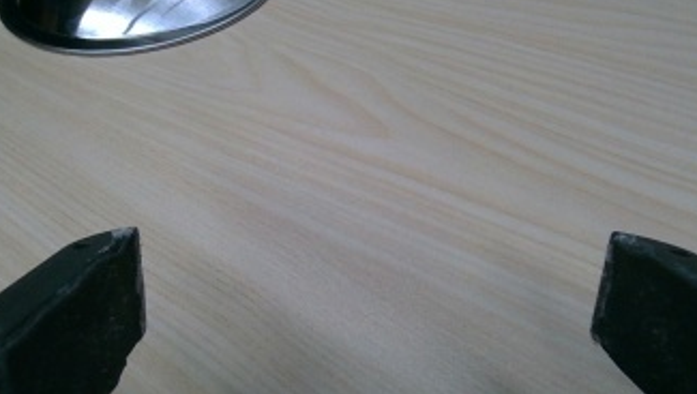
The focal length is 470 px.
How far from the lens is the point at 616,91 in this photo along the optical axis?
0.188 m

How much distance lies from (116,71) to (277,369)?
150mm

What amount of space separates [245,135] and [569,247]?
0.374ft

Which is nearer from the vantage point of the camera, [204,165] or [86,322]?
[86,322]

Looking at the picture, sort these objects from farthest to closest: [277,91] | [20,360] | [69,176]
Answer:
[277,91] > [69,176] > [20,360]

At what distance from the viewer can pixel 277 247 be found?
5.53 inches

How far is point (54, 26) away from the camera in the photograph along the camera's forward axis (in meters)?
0.213

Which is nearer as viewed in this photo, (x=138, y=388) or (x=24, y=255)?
(x=138, y=388)

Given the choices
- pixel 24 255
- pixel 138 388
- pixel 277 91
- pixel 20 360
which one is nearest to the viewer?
pixel 20 360

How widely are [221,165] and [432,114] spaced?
0.080 metres

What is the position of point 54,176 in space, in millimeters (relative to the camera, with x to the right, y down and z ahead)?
(-103, -7, 157)

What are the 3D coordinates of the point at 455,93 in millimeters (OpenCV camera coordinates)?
(42, -41, 187)

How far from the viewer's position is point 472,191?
155mm

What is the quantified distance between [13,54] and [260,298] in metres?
0.175

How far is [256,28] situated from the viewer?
0.709 feet

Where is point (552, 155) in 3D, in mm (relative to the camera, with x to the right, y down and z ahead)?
(70, -14, 166)

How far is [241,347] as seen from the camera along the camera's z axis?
12.0cm

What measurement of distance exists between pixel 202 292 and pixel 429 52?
0.457 feet

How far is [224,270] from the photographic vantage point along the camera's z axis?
5.31 inches

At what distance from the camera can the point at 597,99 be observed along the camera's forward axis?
0.607 ft

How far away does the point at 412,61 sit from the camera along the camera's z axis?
0.657 feet

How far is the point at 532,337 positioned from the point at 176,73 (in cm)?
16.6
